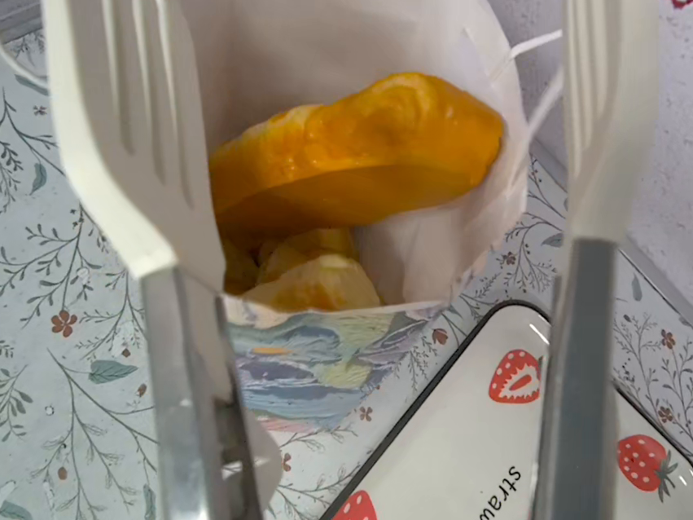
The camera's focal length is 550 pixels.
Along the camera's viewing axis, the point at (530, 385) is 48.7 cm out.
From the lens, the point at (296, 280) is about 28.5 cm away.
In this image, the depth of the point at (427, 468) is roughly 44.0 cm.
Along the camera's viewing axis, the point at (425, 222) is 29.1 cm out.
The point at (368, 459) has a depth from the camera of 42.2 cm.
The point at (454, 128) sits 24.1 cm from the camera.
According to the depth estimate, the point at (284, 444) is 43.1 cm from the camera.
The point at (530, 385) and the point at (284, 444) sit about 22.7 cm from each other.
